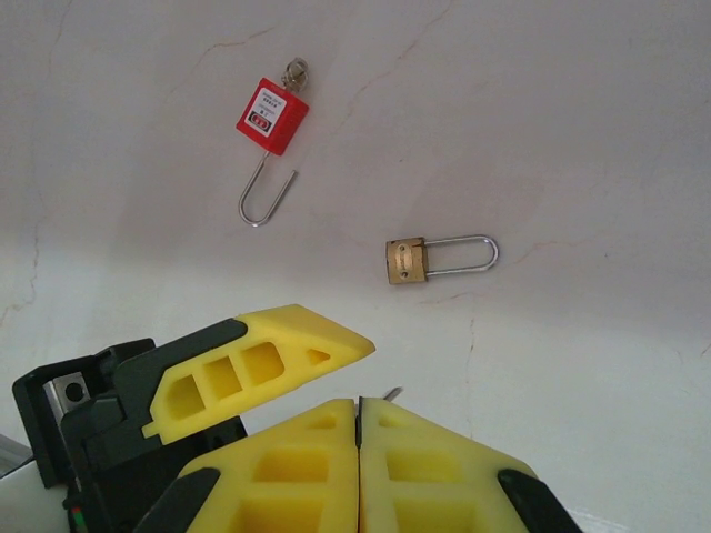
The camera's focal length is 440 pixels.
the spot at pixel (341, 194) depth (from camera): 32.5 cm.
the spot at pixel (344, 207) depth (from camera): 32.3 cm.
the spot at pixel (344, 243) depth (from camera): 32.2 cm.
